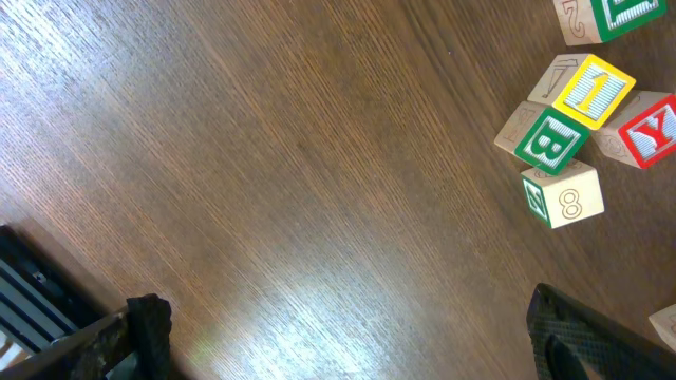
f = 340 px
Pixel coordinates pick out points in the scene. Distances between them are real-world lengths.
The spot at pixel (417, 268) to the spot at pixel (285, 189), how far?

113 millimeters

Compare the depth of the spot at pixel (129, 42) and the spot at pixel (417, 268); which is closer to the camera?

the spot at pixel (129, 42)

Compute the depth of the spot at pixel (56, 271) in camera coordinates.

274 millimeters

Is the spot at pixel (285, 189) nearer the camera than the spot at pixel (293, 18) is? Answer yes or no.

no

Report the depth value at the spot at pixel (598, 112).

181 millimeters

What's the depth of the spot at pixel (217, 121) in this frame?

226 millimeters

